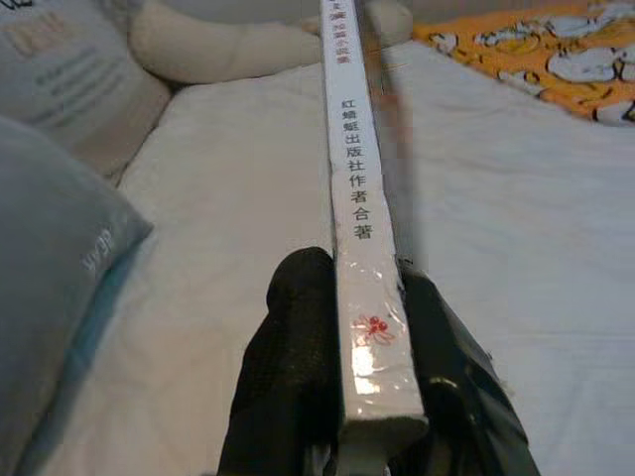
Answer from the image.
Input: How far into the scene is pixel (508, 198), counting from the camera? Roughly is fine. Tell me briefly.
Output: 49 cm from the camera.
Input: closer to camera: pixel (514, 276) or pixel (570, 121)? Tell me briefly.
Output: Should be pixel (514, 276).
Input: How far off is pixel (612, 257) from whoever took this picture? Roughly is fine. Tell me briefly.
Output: Estimated at 39 cm.
